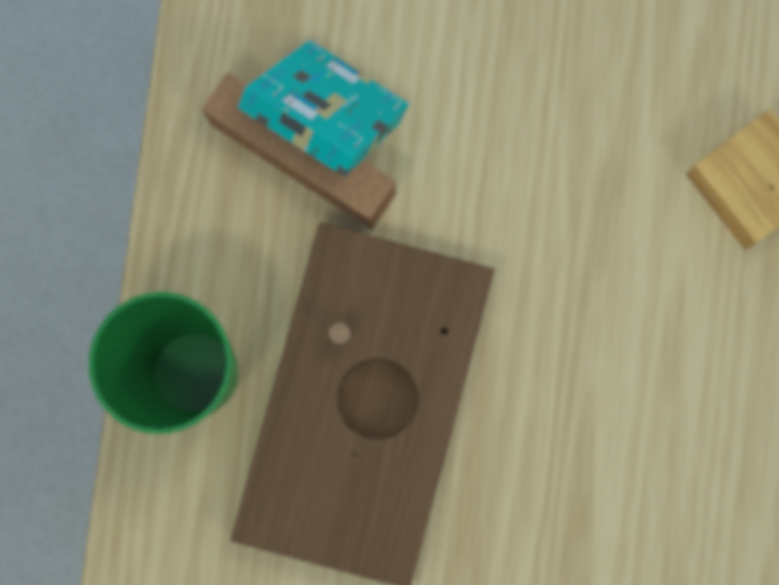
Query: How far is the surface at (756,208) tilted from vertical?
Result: 90 degrees.
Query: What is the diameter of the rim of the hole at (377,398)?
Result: 5.3 centimeters.
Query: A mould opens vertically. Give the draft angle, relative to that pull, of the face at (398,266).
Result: 90 degrees.
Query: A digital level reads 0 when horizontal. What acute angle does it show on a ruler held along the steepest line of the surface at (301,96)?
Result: 44 degrees.
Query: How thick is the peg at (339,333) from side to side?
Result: 1.3 centimeters.
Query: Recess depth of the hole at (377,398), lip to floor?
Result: 1.8 centimeters.
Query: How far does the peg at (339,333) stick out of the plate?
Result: 2.7 centimeters.
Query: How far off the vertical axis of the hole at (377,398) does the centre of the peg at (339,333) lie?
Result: 4.7 centimeters.
